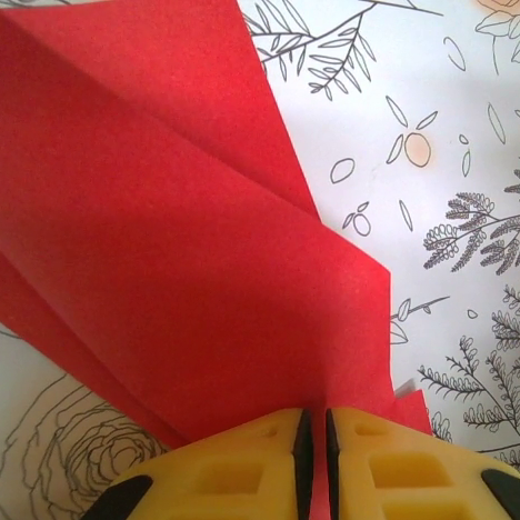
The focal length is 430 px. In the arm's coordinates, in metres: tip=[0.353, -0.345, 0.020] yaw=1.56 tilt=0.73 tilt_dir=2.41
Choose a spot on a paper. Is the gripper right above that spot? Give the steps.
Paper: pixel (171, 222)
Where the gripper would land: (316, 425)
Offset right in the picture ≈ -0.031 m
Offset up in the picture ≈ 0.042 m
Picture right, in the arm's axes = (cos(yaw), sin(yaw)) = (cos(1.56), sin(1.56)) = (0.011, 1.000)
Picture up, in the arm's axes = (-sin(yaw), cos(yaw)) = (-1.000, 0.011)
Move = offset right × picture right + offset up × picture up = -0.031 × (0.011, 1.000) + 0.042 × (-1.000, 0.011) = (-0.042, -0.031) m
New position = tip + move = (0.353, -0.345) + (-0.042, -0.031) = (0.311, -0.376) m
Length of the move = √((-0.042)² + (-0.031)²) = 0.052 m
Lined up (within 0.02 m)? 0.052 ≥ 0.02, so no
